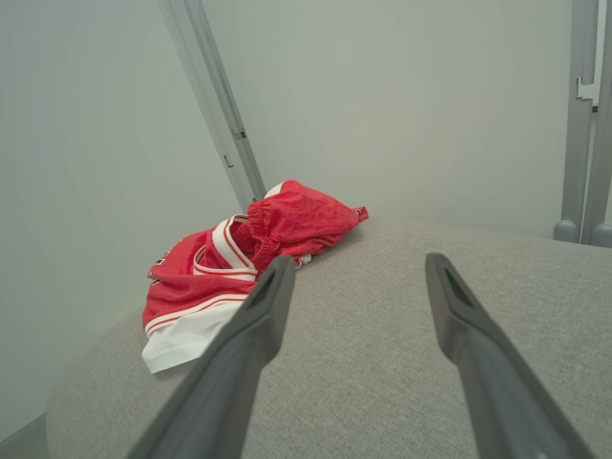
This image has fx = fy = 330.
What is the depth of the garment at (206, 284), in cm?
40.3
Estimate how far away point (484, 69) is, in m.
0.627
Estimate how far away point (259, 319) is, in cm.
8.4
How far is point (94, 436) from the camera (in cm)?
29.8
